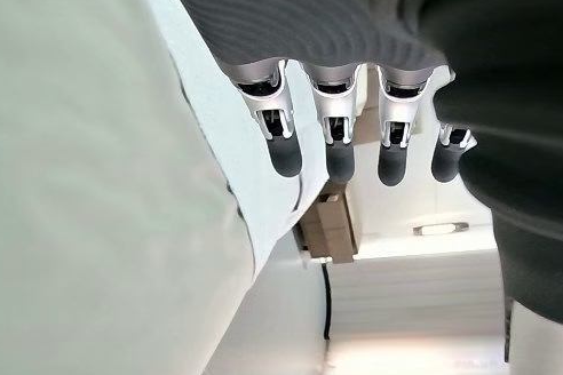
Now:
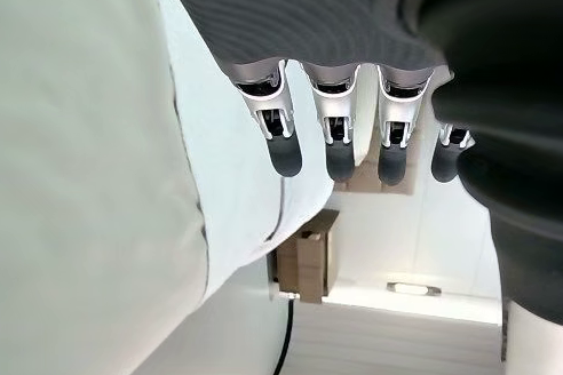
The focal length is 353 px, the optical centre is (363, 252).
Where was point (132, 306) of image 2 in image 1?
[199, 293]
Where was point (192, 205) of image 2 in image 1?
[223, 188]
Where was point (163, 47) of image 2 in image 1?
[158, 37]
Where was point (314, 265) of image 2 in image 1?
[338, 226]
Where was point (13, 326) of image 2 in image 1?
[111, 329]
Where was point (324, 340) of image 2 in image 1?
[363, 294]
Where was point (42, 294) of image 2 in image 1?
[126, 296]
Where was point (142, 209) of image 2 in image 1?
[184, 203]
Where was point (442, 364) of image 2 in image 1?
[481, 294]
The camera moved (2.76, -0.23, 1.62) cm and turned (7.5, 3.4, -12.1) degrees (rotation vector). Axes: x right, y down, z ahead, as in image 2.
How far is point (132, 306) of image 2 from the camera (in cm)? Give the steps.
In image 1: (199, 293)
Lens distortion: small
Corrected for the turn = (199, 293) rotated by (-7.5, -3.4, 12.1) degrees = (159, 303)
Shift in x = 159 − 132 = 27 px
Pixels from centre = 159 − 363 = -204 px
Depth = (focal length × move right − pixels from centre × move ahead) / shift = (353 × 2.76 − (-204) × 1.62) / 27 = (974.28 − (-330.48)) / 27 = 1304.76 / 27 = 48.3 cm
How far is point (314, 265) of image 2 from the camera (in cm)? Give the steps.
In image 1: (338, 226)
Lens distortion: small
Corrected for the turn = (338, 226) rotated by (-7.5, -3.4, 12.1) degrees = (318, 265)
Shift in x = 318 − 314 = 4 px, too small to triangulate
Estimated depth ≈ 198.5 cm
